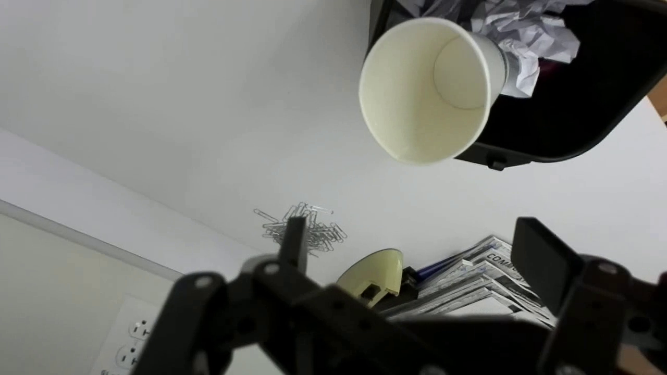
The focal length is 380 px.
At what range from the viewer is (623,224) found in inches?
23.62

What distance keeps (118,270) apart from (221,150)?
0.23m

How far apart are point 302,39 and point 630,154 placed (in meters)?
0.44

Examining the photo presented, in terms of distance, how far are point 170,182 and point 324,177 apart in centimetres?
23.7

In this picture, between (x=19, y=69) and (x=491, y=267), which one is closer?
(x=19, y=69)

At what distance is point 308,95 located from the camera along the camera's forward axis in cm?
46.0

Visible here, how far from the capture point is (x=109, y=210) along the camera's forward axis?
56.6 centimetres

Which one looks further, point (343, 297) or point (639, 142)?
point (639, 142)

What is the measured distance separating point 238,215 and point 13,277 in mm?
292

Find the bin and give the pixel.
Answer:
(557, 140)

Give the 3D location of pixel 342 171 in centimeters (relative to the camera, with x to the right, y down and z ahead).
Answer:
(0.8, -2.6, 54.8)

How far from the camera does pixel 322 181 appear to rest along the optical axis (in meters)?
0.57

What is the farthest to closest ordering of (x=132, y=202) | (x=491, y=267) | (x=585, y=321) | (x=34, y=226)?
(x=491, y=267)
(x=132, y=202)
(x=34, y=226)
(x=585, y=321)

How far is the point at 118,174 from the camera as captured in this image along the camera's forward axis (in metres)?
0.57

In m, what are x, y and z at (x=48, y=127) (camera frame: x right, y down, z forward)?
(-0.388, -0.083, 0.515)

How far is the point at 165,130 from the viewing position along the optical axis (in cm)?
51.0

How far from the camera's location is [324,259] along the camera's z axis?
717 millimetres

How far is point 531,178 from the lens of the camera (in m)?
0.54
